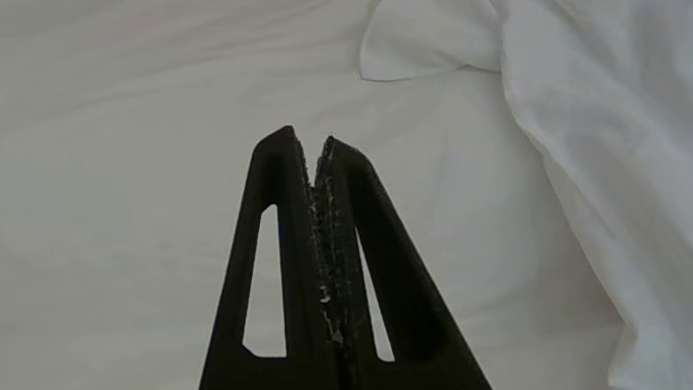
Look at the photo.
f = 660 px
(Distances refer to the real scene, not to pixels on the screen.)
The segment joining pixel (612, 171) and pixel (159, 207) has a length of 0.225 m.
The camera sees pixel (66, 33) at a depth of 0.422 m.
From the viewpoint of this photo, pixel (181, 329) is 0.327 m away.
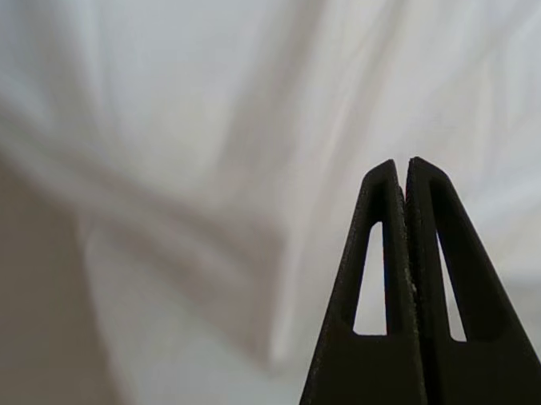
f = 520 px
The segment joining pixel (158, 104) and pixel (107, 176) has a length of 0.055 m.
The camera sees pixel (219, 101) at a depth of 0.338 m.
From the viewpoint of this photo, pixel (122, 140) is 0.339 m away.
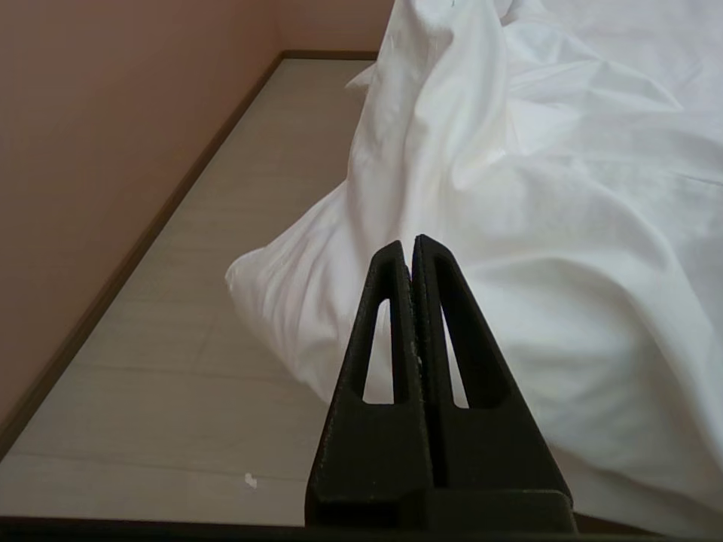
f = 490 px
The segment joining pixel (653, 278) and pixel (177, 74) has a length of 1.484 m.
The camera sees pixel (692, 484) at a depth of 0.269 m.
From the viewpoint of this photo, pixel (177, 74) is 1.425 m away.
